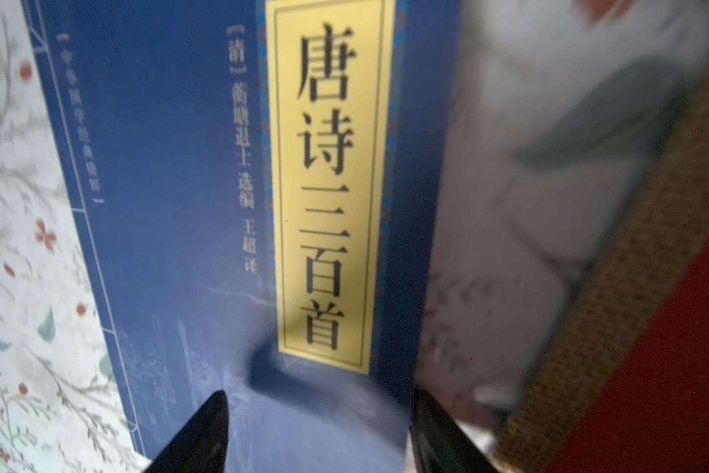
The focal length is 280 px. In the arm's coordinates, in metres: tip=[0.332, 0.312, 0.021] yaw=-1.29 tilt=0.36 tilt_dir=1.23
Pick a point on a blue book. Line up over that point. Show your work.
Blue book: at (250, 125)
Going straight down, the gripper lands at: (329, 401)
Gap right in the image ≈ -0.022 m
Gap up in the image ≈ 0.085 m
Image right, in the arm's axes = (cos(yaw), sin(yaw)) = (cos(-1.29), sin(-1.29)) = (0.277, -0.961)
Image up, in the arm's axes = (-sin(yaw), cos(yaw)) = (0.961, 0.277)
Move = gap right × image right + gap up × image up = -0.022 × (0.277, -0.961) + 0.085 × (0.961, 0.277) = (0.076, 0.045) m
Target = tip + move = (0.332, 0.312) + (0.076, 0.045) = (0.408, 0.357) m
Length of the move = √(0.076² + 0.045²) = 0.088 m
Already lined up (within 0.02 m)? 0.088 ≥ 0.02, so no
